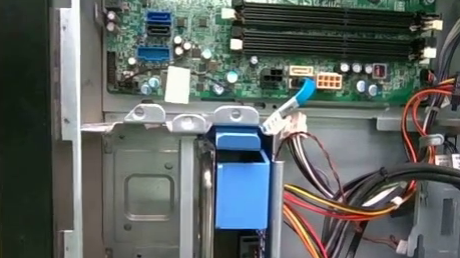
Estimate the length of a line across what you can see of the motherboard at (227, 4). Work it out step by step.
Actual size ~ 24.6 cm
Edge pixels: (104, 3), (434, 8)
Size in pixels = sqrt((434 - 104)**2 + (8 - 3)**2) = 330 px
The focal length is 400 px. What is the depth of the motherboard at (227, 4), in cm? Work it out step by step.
Distance from the camera = focal length * actual size / size in pixels = 400 * 24.6 / 330 = 29.8 cm
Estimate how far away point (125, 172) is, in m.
0.305
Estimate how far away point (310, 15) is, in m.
0.288
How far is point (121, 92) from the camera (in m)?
0.286
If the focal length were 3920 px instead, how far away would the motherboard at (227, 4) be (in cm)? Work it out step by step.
Distance from the camera = focal length * actual size / size in pixels = 3920 * 24.6 / 330 = 292.2 cm
